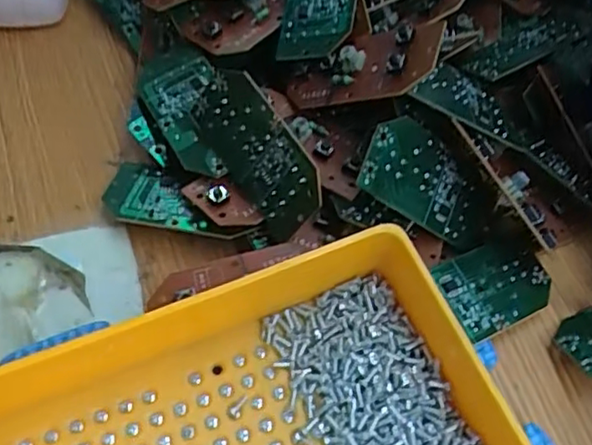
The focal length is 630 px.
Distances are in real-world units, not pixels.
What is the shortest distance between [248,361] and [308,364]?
1.9cm

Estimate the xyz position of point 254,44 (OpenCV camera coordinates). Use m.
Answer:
(-0.017, -0.071, 0.253)

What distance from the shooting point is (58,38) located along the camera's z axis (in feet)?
0.940

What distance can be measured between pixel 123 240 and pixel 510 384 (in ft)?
0.470

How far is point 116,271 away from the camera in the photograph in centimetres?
22.5

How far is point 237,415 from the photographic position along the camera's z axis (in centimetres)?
18.4

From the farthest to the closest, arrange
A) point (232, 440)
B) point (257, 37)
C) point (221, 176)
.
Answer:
point (257, 37) > point (221, 176) > point (232, 440)

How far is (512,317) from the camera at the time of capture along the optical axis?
0.708 feet

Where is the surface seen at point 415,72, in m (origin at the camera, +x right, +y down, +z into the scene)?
(0.039, -0.049, 0.207)

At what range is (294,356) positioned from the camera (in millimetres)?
192

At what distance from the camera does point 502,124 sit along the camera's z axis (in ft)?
0.793

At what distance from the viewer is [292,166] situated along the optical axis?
8.19 inches

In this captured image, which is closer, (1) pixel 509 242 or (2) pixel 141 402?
(2) pixel 141 402

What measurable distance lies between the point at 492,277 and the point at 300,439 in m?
0.090

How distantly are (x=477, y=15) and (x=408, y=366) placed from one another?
18.0 centimetres

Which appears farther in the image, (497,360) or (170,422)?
(497,360)

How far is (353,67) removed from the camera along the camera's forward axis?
225mm

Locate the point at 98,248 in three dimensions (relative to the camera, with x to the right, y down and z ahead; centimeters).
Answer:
(-7.1, 0.9, 22.8)

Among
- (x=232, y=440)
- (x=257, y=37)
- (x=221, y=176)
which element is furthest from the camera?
(x=257, y=37)

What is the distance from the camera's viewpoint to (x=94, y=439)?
180mm

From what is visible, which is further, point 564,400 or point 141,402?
point 564,400

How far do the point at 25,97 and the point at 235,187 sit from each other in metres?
0.107

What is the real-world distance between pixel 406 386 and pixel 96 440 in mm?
90
